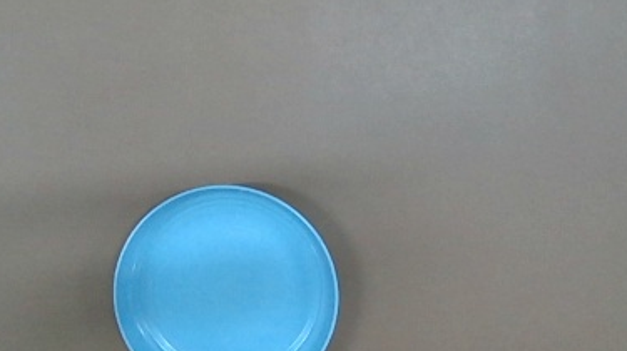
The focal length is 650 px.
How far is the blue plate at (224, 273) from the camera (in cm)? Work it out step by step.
True size ≈ 19.7 cm
Opposite edges: (116, 295), (338, 295)
Size in the image = 338 - 116 = 222 px
Depth = focal length · true size / size in the image = 650 · 19.7 / 222 = 57.7 cm
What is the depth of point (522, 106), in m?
0.565
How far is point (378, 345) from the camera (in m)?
0.586
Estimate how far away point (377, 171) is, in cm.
57.5
